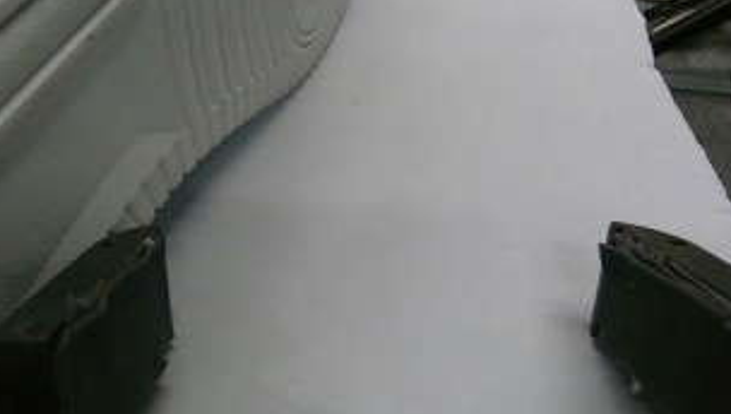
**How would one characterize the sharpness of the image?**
Somewhat soft and grainy

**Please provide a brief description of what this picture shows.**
The picture shows a close view of a pale, ridged object that resembles the side of a shoe, resting on a white surface between two dark gripper fingers.

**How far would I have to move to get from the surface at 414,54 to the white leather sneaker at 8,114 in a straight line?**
12.6 cm

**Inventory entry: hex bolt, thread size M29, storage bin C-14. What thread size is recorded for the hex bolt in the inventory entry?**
The recorded thread size is M29.

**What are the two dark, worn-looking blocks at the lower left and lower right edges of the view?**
Gripper fingers

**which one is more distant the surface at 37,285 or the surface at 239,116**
the surface at 239,116

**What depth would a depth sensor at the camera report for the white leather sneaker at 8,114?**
6.3 cm

